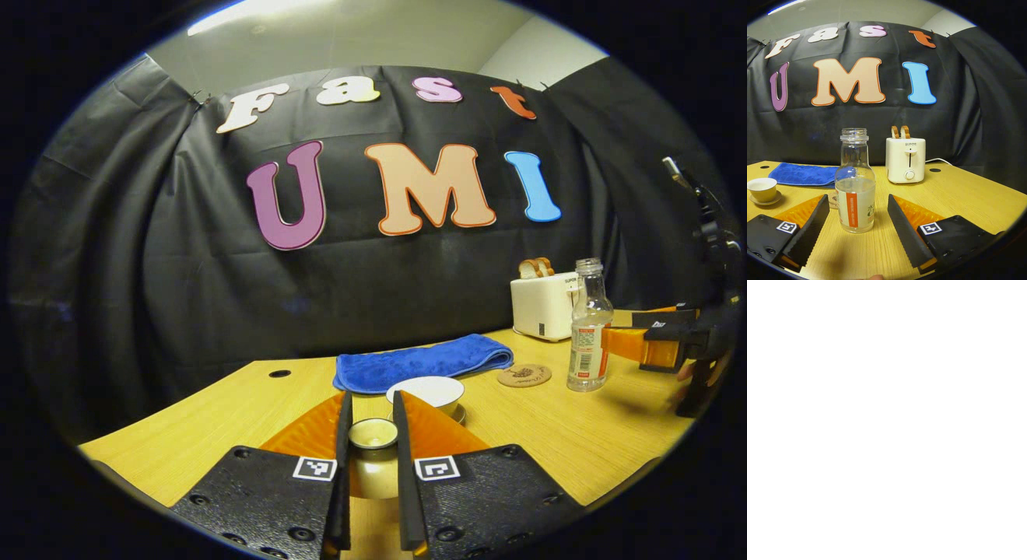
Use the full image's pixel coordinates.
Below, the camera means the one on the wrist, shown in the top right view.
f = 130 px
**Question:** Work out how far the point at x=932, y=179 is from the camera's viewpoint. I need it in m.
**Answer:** 0.452

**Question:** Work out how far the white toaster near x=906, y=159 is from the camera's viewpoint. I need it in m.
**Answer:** 0.394

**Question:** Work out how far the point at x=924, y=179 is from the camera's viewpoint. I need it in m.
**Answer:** 0.454

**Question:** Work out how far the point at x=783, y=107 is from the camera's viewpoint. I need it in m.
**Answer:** 0.494

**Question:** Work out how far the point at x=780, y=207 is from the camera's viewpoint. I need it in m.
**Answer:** 0.167

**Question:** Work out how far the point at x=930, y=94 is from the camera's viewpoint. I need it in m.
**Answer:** 0.625

